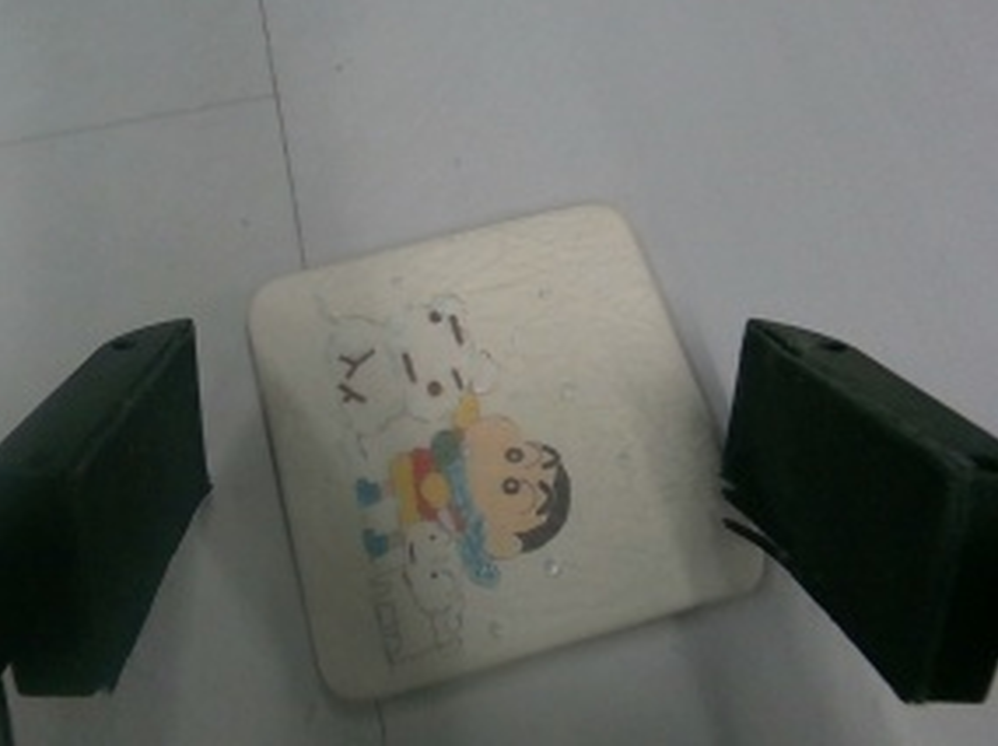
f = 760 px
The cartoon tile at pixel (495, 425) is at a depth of 10 cm.
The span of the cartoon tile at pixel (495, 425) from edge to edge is 6 cm.
